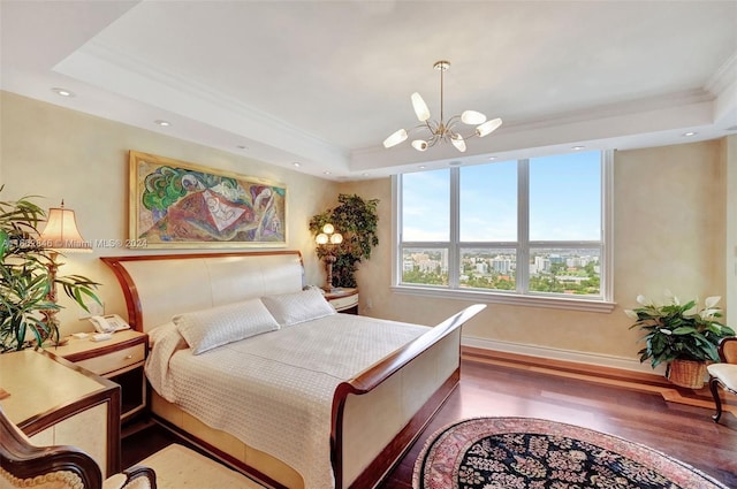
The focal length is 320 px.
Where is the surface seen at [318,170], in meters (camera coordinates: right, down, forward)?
(-0.71, -1.04, 4.52)

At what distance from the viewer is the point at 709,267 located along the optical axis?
3215 millimetres

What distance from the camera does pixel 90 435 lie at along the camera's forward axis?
4.99 ft

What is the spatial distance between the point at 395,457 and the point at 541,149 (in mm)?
3286

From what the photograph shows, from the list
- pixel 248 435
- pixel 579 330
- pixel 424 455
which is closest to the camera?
pixel 248 435

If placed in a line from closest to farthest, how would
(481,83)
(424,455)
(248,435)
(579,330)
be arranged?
1. (248,435)
2. (424,455)
3. (481,83)
4. (579,330)

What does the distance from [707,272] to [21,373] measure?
5513 mm

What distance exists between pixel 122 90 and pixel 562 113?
12.4 ft

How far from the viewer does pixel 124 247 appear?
2.79 meters

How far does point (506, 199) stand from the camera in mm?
4281

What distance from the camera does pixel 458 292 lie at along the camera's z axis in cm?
449

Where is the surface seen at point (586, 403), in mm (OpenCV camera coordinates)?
(1961, 1428, 2875)

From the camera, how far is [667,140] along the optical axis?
3.21 meters

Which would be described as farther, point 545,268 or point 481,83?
point 545,268

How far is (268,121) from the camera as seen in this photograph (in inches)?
132

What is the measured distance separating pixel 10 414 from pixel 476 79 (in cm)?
333

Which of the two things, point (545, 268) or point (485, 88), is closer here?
point (485, 88)

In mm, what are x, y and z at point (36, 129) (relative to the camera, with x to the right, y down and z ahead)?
(-2383, -826, 2295)

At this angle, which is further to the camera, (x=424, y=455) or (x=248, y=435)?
(x=424, y=455)

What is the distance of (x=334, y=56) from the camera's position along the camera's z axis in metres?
2.24

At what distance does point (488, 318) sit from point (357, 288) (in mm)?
2066

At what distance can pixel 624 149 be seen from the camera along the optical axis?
11.5 feet

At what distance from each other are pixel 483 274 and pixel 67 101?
459cm
